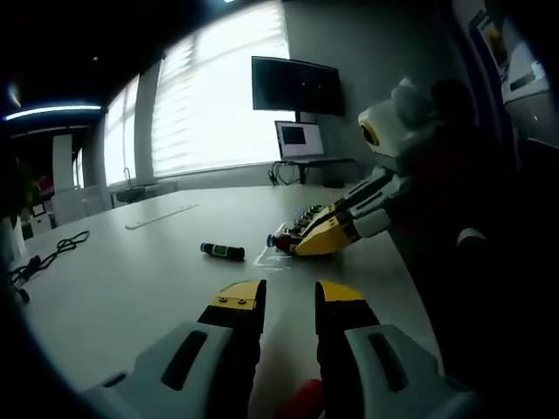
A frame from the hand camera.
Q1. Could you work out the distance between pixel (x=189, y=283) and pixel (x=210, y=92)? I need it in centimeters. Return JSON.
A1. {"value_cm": 200.4}

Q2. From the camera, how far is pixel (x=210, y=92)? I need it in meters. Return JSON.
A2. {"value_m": 1.564}

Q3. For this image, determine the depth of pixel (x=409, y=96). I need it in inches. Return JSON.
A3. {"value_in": 4.1}

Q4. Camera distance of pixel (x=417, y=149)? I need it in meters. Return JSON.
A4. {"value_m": 0.117}

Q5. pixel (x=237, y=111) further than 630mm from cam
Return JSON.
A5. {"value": true}

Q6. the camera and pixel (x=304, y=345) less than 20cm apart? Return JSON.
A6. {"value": true}

